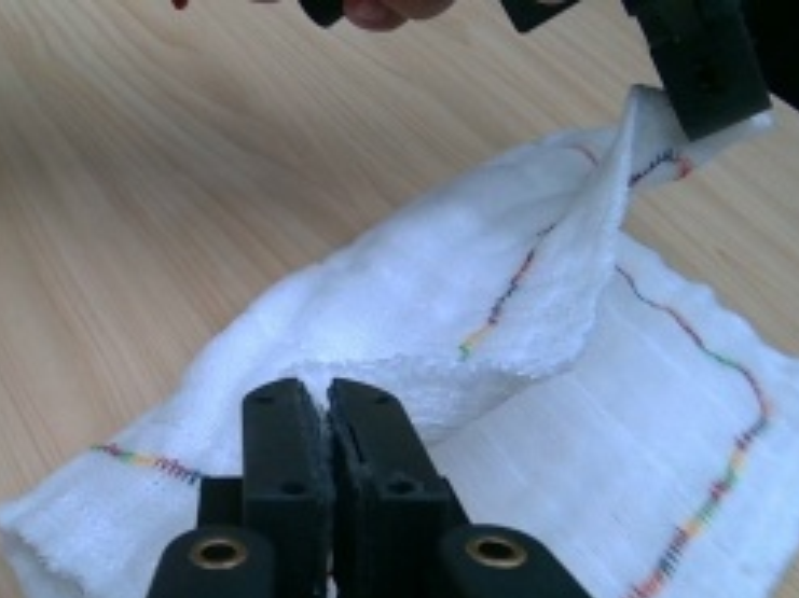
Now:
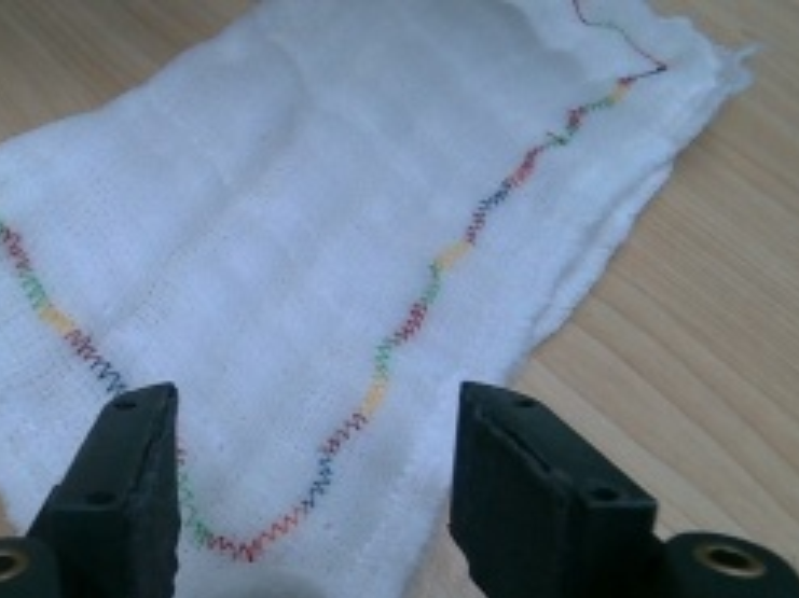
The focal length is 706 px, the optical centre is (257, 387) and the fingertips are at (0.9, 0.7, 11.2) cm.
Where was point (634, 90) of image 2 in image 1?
[765, 446]
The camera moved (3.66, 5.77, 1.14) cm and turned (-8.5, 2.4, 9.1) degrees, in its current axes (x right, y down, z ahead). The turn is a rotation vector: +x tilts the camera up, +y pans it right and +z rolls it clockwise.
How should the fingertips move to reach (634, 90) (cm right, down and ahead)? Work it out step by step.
Same point in image 1: (765, 446)
Lens distortion: small
Without the rotation = (765, 446) rotated by (8.5, -2.4, -9.1) degrees = (719, 264)
Disparity in y = 264 - 90 = 174 px
Pixels from centre = 264 - 387 = -123 px
Depth = (focal length · move down - pixels from centre · move ahead) / disparity = (706 · 5.77 - (-123) · 1.14) / 174 = (4073.62 - (-140.22)) / 174 = 4213.84 / 174 = 24.2 cm
Right of the camera ≈ 13.1 cm
Down from the camera ≈ -10.3 cm
Offset = (right, down, depth) - fingertips = (13.1, -10.3, 24.2) - (0.9, 0.7, 11.2) = (12.2, -11.0, 13.0) cm
Would the fingertips close on that exact spot? no
